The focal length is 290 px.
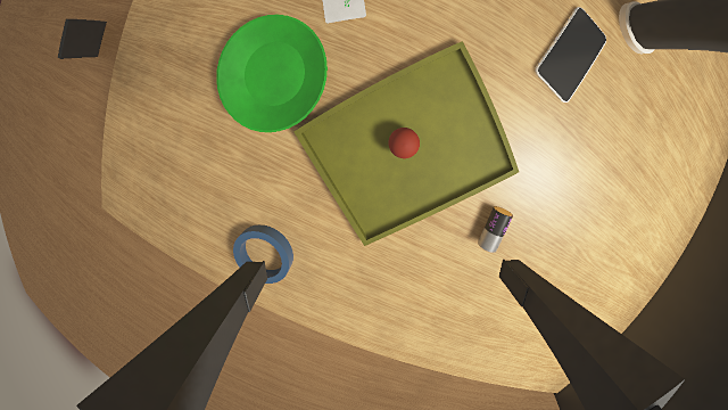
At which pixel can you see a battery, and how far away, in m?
(495, 229), 0.379 m

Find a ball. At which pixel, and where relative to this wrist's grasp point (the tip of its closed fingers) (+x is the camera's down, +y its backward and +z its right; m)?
(404, 142), offset (-0.102, -0.218, 0.038)

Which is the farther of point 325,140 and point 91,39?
point 91,39

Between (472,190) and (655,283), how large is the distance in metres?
0.613

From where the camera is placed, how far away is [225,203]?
17.13 inches

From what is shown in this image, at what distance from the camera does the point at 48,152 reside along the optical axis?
1.154m

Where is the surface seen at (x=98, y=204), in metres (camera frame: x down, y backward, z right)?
(-0.004, -1.250, -1.657)

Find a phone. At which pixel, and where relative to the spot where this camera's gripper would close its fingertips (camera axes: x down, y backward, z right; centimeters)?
(571, 55), offset (-24.1, -17.6, 28.5)

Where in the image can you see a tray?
[444,157]

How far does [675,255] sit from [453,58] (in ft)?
2.375

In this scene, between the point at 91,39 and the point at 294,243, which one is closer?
the point at 294,243

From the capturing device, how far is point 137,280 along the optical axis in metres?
1.440

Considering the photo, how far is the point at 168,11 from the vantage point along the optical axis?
1.040ft

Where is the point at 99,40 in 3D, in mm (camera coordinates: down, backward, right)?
(-855, -858, -1376)

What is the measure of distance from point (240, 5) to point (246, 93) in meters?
0.138

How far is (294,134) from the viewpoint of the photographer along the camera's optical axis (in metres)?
0.385

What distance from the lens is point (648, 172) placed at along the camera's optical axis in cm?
34.3

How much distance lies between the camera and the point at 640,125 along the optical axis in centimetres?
31.7

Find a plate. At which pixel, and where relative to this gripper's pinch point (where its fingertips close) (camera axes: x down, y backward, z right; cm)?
[272, 73], offset (-20.7, -23.3, -13.5)

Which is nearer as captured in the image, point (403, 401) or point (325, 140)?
point (325, 140)

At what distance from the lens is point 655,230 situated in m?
0.382

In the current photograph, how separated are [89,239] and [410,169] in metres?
2.285
